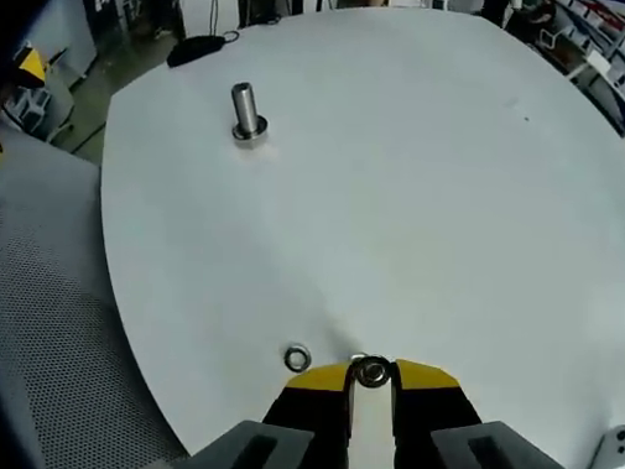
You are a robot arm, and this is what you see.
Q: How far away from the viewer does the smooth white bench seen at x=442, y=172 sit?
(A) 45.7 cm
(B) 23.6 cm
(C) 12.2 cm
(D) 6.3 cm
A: (B) 23.6 cm
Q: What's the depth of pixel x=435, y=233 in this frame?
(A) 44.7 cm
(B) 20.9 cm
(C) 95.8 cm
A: (B) 20.9 cm
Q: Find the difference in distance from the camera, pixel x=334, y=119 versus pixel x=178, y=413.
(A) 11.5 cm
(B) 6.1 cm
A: (A) 11.5 cm
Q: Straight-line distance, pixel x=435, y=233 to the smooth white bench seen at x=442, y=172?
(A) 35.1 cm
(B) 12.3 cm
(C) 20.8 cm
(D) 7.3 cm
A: (D) 7.3 cm
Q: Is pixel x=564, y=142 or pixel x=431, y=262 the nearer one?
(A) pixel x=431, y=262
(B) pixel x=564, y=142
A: (A) pixel x=431, y=262
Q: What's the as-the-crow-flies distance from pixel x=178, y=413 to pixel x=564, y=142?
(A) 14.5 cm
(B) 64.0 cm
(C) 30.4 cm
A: (B) 64.0 cm
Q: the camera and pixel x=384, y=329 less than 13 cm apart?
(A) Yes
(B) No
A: (B) No
